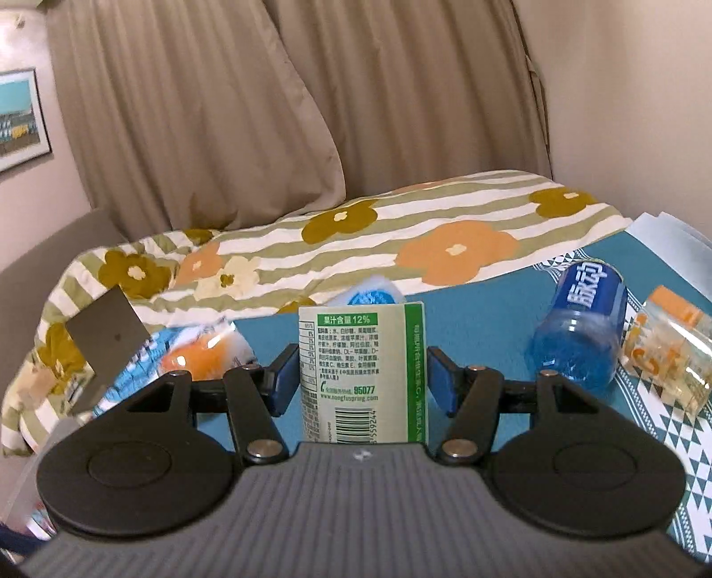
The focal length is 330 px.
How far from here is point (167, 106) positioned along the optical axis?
112.2 cm

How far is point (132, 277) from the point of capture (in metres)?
1.003

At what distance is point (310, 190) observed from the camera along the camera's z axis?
1.288m

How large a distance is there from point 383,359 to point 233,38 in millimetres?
1375

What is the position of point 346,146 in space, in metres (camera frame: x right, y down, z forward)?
(-0.061, -0.519, 1.257)

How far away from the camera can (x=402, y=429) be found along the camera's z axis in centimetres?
11.2

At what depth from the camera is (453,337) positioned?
26.1cm

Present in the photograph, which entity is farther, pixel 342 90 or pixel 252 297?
pixel 342 90

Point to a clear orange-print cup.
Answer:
[668,351]

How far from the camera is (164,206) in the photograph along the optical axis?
53.40 inches

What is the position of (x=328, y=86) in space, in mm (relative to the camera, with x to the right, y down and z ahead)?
(-129, -734, 1128)

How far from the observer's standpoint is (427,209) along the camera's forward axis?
940 mm

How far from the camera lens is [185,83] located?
3.572 feet

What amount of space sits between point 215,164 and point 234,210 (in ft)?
0.806

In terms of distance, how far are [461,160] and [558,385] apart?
1.346 metres

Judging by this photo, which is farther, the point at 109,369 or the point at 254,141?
the point at 254,141

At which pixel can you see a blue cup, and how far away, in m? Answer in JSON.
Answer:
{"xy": [579, 329], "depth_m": 0.154}

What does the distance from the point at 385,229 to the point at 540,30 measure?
0.931 meters

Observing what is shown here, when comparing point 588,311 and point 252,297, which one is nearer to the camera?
point 588,311
